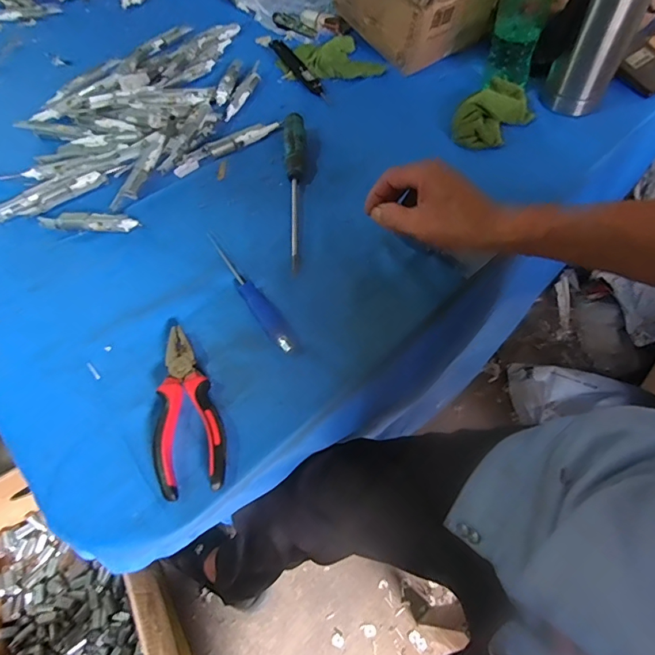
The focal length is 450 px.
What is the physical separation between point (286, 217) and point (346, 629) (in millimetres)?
770

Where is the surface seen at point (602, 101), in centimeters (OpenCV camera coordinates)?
(37.0, -30.4, 60.1)

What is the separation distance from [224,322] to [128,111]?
36.3 centimetres

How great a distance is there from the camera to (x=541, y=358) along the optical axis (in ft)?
3.666

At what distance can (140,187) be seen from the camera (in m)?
0.559

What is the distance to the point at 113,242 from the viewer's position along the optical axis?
20.47 inches

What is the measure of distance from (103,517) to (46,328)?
0.214m

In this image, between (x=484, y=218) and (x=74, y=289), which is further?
(x=74, y=289)

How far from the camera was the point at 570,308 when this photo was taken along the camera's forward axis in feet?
3.416

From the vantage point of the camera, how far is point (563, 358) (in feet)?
3.586

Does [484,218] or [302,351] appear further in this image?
[302,351]

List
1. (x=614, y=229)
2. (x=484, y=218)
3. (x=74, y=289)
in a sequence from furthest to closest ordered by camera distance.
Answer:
(x=74, y=289) → (x=484, y=218) → (x=614, y=229)

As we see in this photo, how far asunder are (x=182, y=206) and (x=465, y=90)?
43.3cm

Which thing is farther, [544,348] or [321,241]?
[544,348]

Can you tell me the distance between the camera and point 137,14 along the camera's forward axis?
0.832m

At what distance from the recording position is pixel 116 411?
40.9 cm

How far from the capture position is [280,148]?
59.2 cm

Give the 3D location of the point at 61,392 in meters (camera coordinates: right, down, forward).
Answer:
(-0.248, 0.061, 0.418)

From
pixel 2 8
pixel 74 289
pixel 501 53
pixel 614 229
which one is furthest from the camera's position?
pixel 2 8

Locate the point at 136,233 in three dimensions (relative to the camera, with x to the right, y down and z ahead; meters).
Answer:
(-0.224, -0.110, 0.525)

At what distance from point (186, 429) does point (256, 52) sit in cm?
61.7

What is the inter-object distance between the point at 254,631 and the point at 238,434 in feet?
2.183

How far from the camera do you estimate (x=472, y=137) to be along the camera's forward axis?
0.567 m
